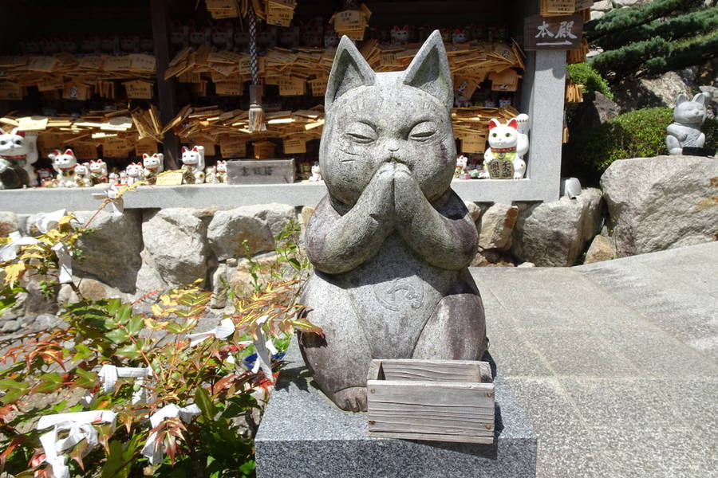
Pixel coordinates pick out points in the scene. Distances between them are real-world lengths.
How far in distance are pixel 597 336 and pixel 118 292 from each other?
493cm

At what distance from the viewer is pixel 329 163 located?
6.97ft

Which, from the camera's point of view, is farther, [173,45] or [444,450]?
[173,45]

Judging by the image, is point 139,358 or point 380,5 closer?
point 139,358

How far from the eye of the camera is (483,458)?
1884mm

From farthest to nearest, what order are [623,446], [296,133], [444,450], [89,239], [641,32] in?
1. [641,32]
2. [296,133]
3. [89,239]
4. [623,446]
5. [444,450]

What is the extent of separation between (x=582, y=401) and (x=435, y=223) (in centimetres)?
168

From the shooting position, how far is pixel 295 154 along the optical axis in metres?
7.05

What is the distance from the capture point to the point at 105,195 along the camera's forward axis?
2.36 m

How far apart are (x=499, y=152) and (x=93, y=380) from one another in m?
5.08

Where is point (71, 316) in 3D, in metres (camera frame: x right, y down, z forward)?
(-1.19, 0.32, 2.09)

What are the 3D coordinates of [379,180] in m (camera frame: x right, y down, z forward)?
(0.08, -0.23, 2.00)

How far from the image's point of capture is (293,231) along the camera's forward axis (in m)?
4.34

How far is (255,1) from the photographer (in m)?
5.62

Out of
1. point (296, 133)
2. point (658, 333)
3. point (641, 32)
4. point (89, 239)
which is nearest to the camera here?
point (658, 333)

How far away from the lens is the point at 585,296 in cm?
491

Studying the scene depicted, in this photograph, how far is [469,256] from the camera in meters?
2.19

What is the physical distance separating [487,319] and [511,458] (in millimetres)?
2527

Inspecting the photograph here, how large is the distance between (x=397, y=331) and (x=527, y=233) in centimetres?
425

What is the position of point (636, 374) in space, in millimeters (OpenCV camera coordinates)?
(1813, 885, 3297)

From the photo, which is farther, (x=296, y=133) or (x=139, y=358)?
(x=296, y=133)

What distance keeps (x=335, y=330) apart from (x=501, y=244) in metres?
4.20

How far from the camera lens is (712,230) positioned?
602 centimetres
